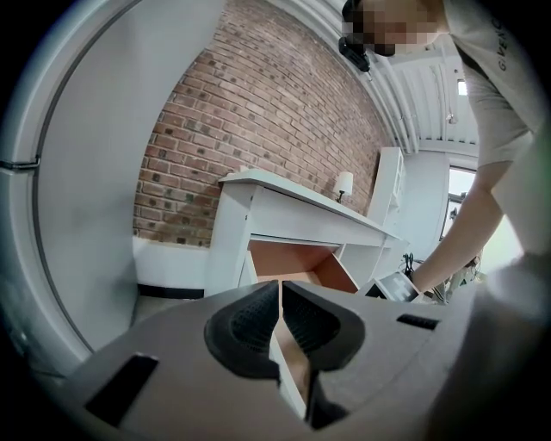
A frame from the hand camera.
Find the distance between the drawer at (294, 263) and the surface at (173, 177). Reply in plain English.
25.5 inches
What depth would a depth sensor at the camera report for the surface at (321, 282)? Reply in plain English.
About 15.3 inches.
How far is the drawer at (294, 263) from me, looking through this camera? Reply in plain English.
It's about 13.1 inches away.
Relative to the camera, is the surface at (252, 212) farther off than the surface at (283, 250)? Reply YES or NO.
NO
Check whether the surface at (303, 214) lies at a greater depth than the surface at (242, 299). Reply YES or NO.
YES
